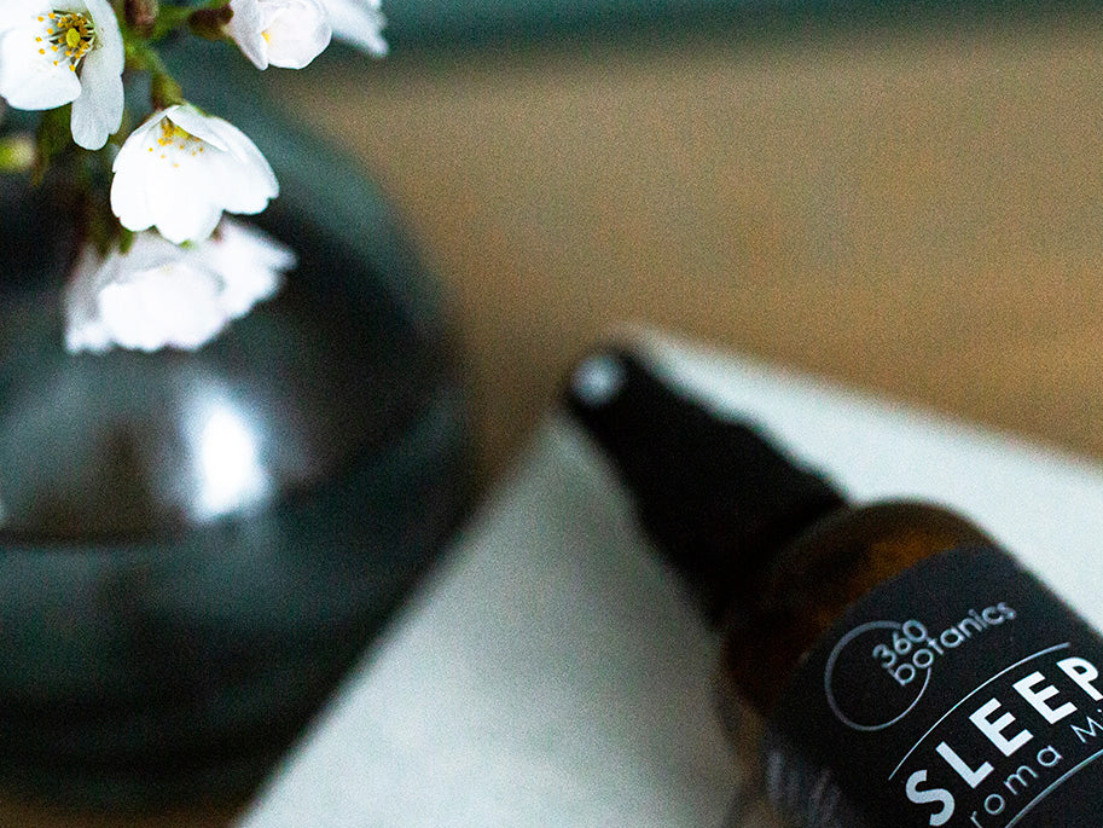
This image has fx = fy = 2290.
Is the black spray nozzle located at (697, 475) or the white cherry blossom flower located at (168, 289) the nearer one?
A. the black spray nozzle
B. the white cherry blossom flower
B.

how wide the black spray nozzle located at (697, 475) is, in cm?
2.2 centimeters

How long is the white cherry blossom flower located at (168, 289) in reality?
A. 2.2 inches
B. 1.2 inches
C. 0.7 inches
B.

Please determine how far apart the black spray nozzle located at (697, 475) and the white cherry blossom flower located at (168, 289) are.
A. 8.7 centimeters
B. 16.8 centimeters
A.

